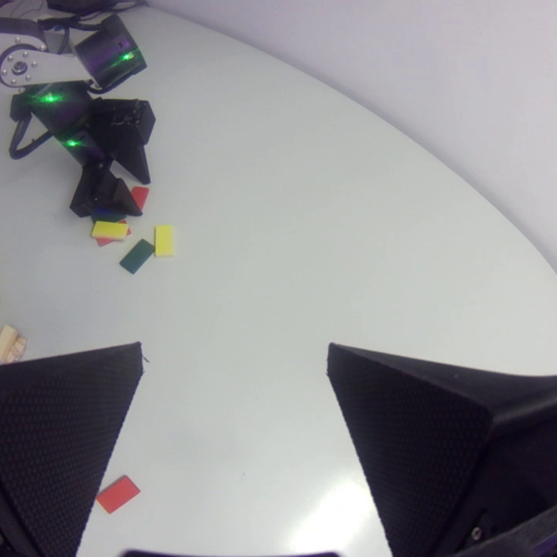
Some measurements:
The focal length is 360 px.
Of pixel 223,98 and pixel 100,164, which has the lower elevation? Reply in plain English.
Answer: It's pixel 223,98.
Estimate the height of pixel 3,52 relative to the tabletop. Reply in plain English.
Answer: Its height is 24.1 centimeters.
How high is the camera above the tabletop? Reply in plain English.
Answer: It's 36.0 centimeters up.
